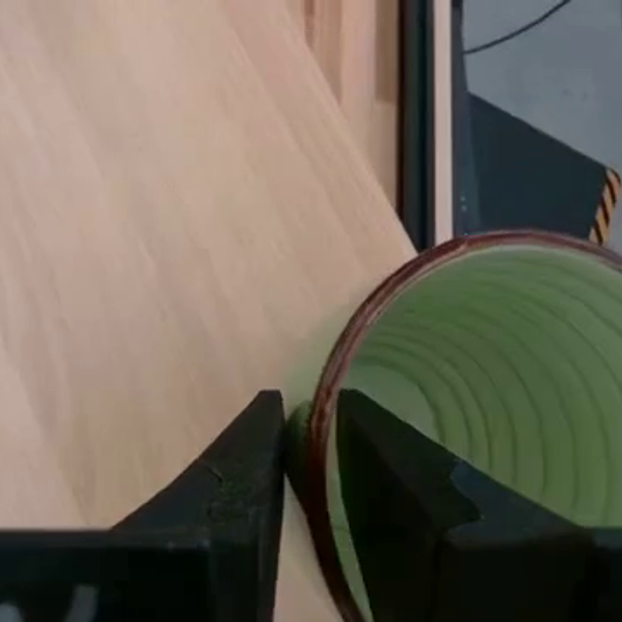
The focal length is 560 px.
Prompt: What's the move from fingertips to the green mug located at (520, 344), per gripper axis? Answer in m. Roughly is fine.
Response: right: 0.05 m, then up: 0.00 m, then forward: 0.03 m

